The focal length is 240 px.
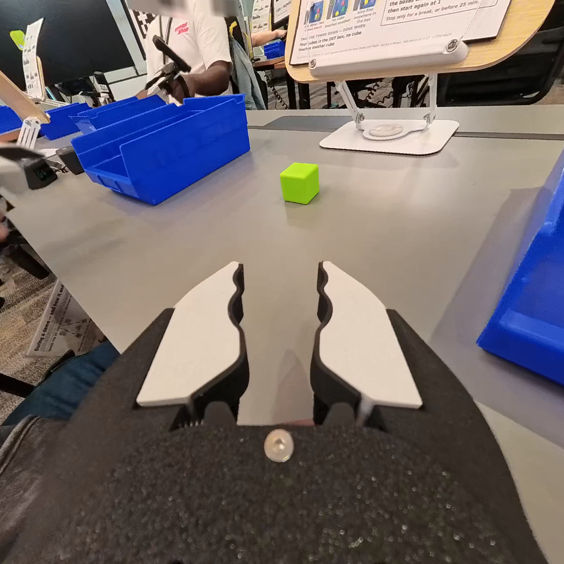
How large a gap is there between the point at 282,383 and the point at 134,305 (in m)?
0.19

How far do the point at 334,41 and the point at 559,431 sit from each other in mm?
508

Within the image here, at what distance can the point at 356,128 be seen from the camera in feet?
1.71

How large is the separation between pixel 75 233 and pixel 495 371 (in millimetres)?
569

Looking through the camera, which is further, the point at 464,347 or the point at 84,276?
the point at 84,276

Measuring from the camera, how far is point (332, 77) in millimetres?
379

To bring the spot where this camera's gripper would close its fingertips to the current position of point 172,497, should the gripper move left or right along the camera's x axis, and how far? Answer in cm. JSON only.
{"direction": "left", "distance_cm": 1.9}

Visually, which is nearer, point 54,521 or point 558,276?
point 54,521

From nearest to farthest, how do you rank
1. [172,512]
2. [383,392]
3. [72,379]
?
1. [172,512]
2. [383,392]
3. [72,379]

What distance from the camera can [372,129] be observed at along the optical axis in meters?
0.48

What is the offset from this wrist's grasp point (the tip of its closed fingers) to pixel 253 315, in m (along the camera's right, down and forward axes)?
(-0.026, 0.041, 0.079)

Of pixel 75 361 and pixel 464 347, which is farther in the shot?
pixel 75 361

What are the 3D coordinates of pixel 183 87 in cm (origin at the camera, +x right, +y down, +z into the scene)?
(-38.6, -76.1, 92.7)

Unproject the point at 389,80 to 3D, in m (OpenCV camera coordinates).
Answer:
(1.176, -2.198, 2.579)

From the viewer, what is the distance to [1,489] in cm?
23.5

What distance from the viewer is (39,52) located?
2.56 meters

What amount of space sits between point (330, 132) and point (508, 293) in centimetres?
55.4

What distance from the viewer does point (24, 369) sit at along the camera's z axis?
1.13 meters

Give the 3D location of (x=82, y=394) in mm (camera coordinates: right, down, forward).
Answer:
(-278, 157, 330)

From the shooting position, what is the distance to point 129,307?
25.7 cm

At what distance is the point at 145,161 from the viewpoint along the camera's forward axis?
379 millimetres

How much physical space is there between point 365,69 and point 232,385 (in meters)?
0.46

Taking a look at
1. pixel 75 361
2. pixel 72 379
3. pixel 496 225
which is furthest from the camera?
pixel 75 361

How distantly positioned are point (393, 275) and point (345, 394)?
0.615ft

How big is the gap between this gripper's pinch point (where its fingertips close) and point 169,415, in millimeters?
99

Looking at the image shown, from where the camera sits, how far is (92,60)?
2854 mm

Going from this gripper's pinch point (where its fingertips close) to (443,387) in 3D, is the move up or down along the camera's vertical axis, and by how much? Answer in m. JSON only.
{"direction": "down", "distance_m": 0.038}
